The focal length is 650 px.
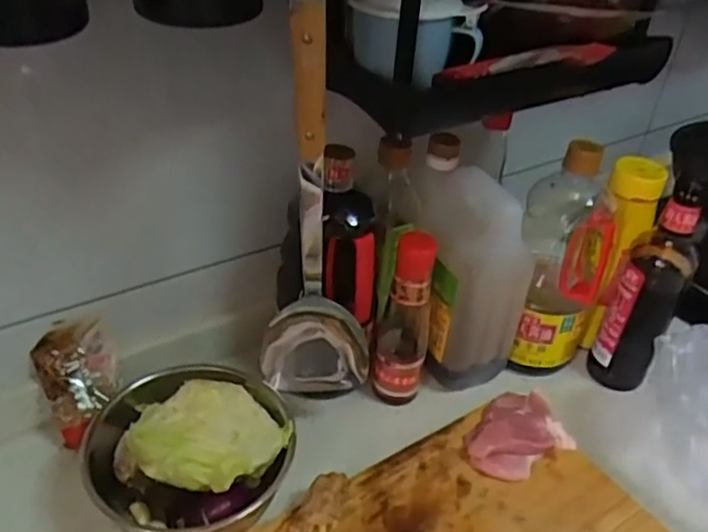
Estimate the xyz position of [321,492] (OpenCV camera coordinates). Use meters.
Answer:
(-0.026, 0.182, 0.524)

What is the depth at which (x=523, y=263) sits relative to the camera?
595 millimetres

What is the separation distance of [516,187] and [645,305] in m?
0.270

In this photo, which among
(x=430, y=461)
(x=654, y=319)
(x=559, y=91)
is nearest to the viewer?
(x=559, y=91)

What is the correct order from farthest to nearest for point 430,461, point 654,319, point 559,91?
point 654,319 → point 430,461 → point 559,91

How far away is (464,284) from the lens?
59.6cm

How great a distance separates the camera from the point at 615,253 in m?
0.673

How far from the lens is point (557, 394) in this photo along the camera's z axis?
0.685m

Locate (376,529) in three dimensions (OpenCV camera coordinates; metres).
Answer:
(0.018, 0.215, 0.530)

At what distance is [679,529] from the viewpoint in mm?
565

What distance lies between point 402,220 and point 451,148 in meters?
0.084

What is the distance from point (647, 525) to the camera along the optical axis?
560 millimetres

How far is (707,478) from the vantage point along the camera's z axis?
1.816 ft

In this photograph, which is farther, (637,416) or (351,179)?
(637,416)

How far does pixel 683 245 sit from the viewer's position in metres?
0.614

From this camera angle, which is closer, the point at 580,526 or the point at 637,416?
the point at 580,526

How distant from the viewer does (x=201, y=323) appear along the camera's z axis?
2.136 ft

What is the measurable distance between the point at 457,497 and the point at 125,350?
328 millimetres

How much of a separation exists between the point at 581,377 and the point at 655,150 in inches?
18.98

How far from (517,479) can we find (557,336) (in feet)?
0.534

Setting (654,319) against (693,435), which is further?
(654,319)

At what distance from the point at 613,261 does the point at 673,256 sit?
2.35 inches

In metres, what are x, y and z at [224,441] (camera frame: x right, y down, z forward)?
(-0.096, 0.131, 0.485)
